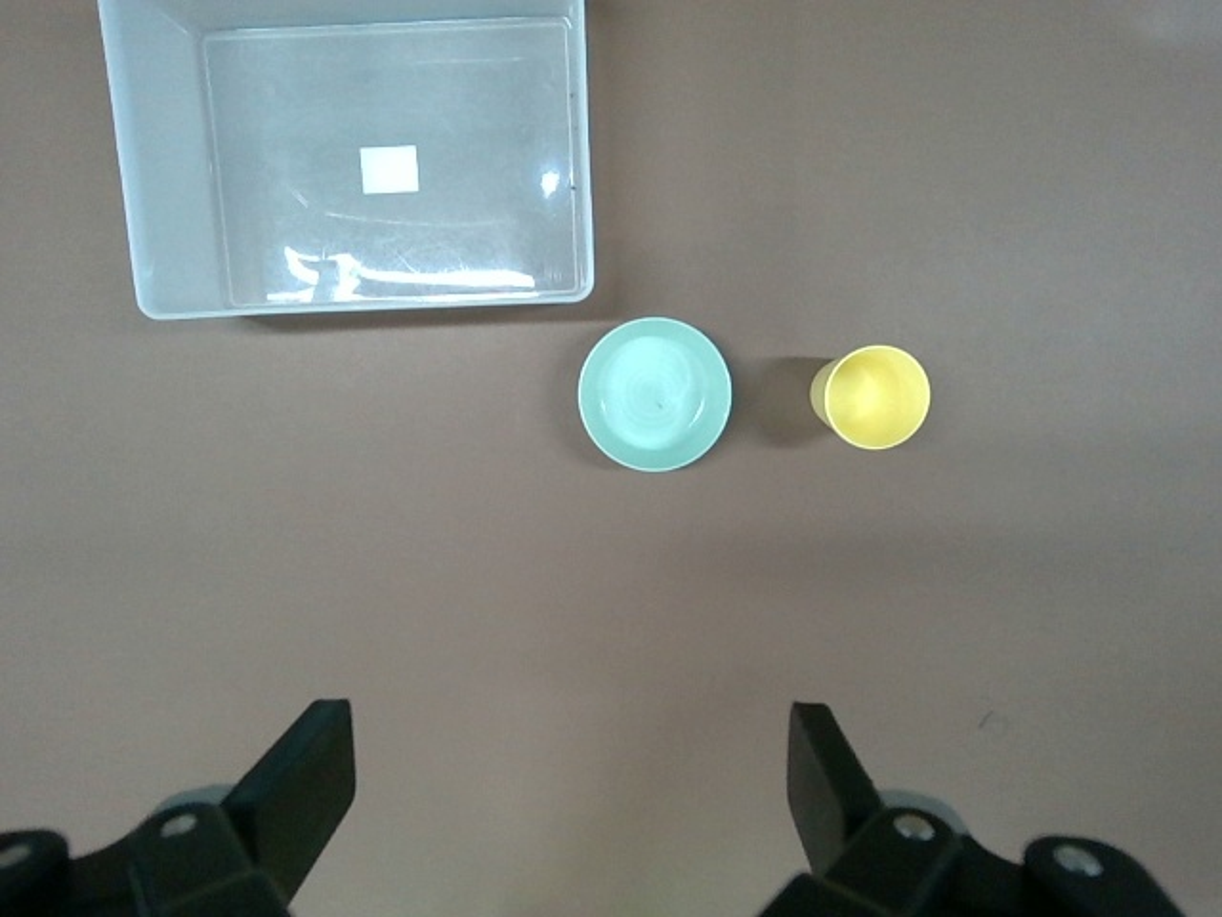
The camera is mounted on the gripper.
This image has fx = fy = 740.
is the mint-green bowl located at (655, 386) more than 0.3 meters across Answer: no
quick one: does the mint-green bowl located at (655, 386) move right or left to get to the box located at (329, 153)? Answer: left
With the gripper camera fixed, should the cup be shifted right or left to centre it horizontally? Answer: left
